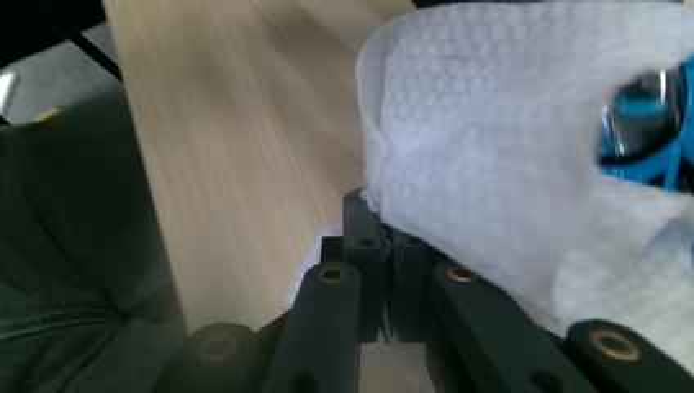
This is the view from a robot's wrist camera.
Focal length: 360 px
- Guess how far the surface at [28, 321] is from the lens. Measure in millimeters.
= 209
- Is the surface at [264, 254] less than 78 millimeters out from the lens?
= No
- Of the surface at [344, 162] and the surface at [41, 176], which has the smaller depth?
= surface at [344, 162]
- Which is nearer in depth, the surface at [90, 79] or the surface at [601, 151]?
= surface at [601, 151]
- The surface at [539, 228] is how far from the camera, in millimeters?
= 70
